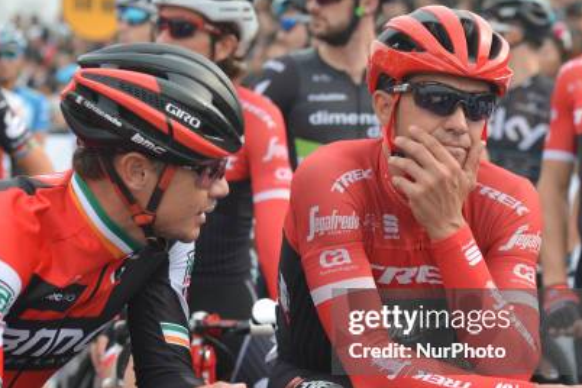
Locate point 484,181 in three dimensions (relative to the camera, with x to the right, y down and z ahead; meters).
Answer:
(0.64, -0.04, 8.47)

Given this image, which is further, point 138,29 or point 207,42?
point 138,29

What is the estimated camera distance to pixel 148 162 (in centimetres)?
711

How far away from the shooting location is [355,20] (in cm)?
1480

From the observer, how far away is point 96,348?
1325cm

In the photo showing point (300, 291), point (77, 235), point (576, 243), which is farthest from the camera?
point (576, 243)

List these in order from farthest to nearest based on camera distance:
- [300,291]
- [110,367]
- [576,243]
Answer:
1. [576,243]
2. [110,367]
3. [300,291]

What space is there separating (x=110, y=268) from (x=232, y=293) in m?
4.98

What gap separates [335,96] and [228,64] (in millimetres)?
1790

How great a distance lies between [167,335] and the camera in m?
8.10

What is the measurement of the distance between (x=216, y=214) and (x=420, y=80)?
14.3ft

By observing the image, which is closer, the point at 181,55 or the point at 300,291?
the point at 181,55

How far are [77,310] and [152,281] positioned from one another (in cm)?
68

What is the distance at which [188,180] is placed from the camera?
7185 millimetres

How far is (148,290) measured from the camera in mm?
8123

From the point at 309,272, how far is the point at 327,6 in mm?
6847

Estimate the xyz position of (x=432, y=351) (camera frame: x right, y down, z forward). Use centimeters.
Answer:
(45, 50, 813)

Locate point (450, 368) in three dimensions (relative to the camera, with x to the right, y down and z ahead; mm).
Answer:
(482, 526, 7677)

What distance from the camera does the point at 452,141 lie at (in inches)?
316

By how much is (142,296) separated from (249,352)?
3634mm

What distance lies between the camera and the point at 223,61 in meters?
12.8

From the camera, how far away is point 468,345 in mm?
7991

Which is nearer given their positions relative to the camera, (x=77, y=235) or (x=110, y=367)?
(x=77, y=235)
